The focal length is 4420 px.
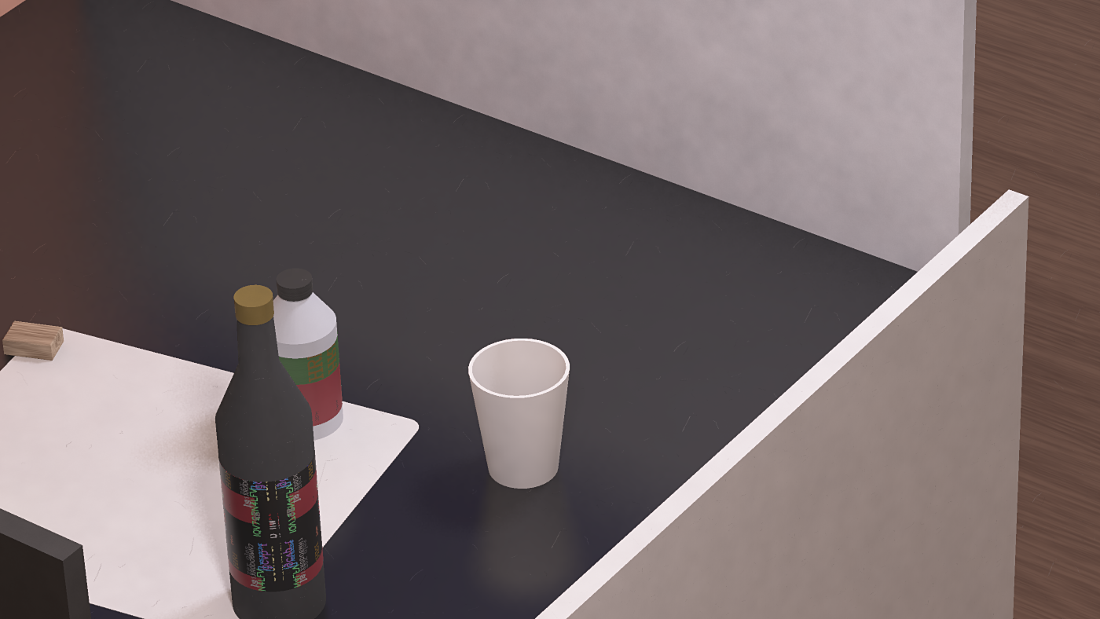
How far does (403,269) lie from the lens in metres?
3.951

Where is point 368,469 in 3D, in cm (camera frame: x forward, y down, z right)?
(371.0, 13.4, -15.2)

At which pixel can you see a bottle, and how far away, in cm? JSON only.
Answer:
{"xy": [269, 476], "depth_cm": 345.0}

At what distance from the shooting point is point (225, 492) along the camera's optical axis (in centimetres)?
348.2

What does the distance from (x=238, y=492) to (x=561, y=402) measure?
0.317m

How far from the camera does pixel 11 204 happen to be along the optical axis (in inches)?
159.73

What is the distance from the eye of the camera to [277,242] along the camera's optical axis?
3993 mm

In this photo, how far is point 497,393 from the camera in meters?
3.695

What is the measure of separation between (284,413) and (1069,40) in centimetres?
270.9

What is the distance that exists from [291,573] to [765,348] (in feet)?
1.771

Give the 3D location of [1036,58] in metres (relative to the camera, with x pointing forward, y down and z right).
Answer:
(5.912, -0.336, 0.652)

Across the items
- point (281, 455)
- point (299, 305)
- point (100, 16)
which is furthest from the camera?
point (100, 16)

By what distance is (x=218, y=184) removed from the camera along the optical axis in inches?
160.36

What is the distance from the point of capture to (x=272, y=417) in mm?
3429

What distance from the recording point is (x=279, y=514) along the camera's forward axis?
11.394ft

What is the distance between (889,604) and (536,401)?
17.03 inches

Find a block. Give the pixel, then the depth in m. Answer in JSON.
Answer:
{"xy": [33, 340], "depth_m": 3.849}

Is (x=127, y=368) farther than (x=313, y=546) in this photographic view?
Yes

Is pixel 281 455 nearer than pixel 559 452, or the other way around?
pixel 281 455
